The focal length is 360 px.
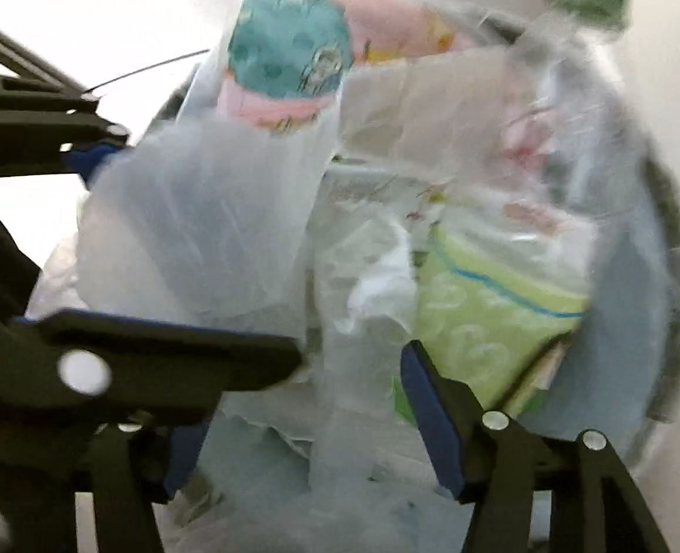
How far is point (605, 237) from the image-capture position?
0.139 m

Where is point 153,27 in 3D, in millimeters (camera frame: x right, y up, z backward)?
(-225, 308, -318)

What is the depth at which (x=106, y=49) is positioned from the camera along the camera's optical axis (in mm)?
333

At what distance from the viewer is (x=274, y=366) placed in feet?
0.201

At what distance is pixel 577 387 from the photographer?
0.458ft

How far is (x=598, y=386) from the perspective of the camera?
13.2 cm

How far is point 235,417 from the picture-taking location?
117mm

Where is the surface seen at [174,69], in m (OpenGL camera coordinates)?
(-0.218, 0.277, -0.382)

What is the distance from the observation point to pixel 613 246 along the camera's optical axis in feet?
0.454

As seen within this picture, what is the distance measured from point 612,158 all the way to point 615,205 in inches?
0.91

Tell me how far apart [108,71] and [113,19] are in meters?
0.110

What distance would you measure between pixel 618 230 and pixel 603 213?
13mm

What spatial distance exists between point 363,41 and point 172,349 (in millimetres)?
149

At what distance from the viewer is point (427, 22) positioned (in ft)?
0.450

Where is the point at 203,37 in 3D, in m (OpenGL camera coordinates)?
(-0.166, 0.300, -0.350)

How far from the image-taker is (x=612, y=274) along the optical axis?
138mm
